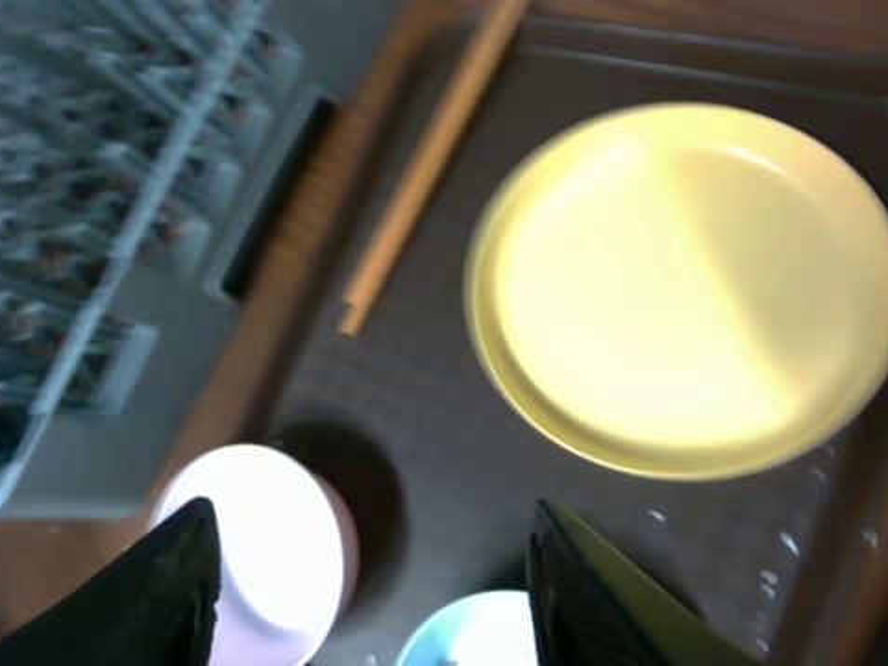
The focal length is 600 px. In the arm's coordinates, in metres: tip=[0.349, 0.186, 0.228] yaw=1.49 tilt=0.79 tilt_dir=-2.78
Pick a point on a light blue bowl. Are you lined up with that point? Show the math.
Light blue bowl: at (476, 631)
Where the gripper would land if it went straight down: (551, 516)
Error right in the image ≈ -0.033 m
Error up in the image ≈ -0.051 m
Image right, in the arm's axes = (cos(yaw), sin(yaw)) = (cos(1.49), sin(1.49)) = (0.081, 0.997)
Image up, in the arm's axes = (-sin(yaw), cos(yaw)) = (-0.997, 0.081)
Move = error right × image right + error up × image up = -0.033 × (0.081, 0.997) + (-0.051) × (-0.997, 0.081) = (0.048, -0.037) m
Target = tip + move = (0.349, 0.186) + (0.048, -0.037) = (0.397, 0.149) m
Length of the move = √(0.048² + (-0.037)²) = 0.061 m
Lined up (within 0.02 m)? 0.061 ≥ 0.02, so no
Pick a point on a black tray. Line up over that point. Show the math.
Black tray: at (452, 468)
Where the gripper would land if it went straight down: (551, 516)
Error right in the image ≈ -0.050 m
Error up in the image ≈ 0.024 m
Image right, in the arm's axes = (cos(yaw), sin(yaw)) = (cos(1.49), sin(1.49)) = (0.081, 0.997)
Image up, in the arm's axes = (-sin(yaw), cos(yaw)) = (-0.997, 0.081)
Move = error right × image right + error up × image up = -0.050 × (0.081, 0.997) + 0.024 × (-0.997, 0.081) = (-0.028, -0.048) m
Target = tip + move = (0.349, 0.186) + (-0.028, -0.048) = (0.321, 0.138) m
Length of the move = √((-0.028)² + (-0.048)²) = 0.056 m
Lined up before the move (within 0.02 m)? 0.056 ≥ 0.02, so no
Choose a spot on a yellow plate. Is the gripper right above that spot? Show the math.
Yellow plate: at (687, 261)
Where the gripper would land if it went straight down: (551, 516)
Error right in the image ≈ 0.075 m
Error up in the image ≈ 0.123 m
Image right, in the arm's axes = (cos(yaw), sin(yaw)) = (cos(1.49), sin(1.49)) = (0.081, 0.997)
Image up, in the arm's axes = (-sin(yaw), cos(yaw)) = (-0.997, 0.081)
Move = error right × image right + error up × image up = 0.075 × (0.081, 0.997) + 0.123 × (-0.997, 0.081) = (-0.117, 0.085) m
Target = tip + move = (0.349, 0.186) + (-0.117, 0.085) = (0.232, 0.271) m
Length of the move = √((-0.117)² + 0.085²) = 0.145 m
Lined up (within 0.02 m)? 0.145 ≥ 0.02, so no
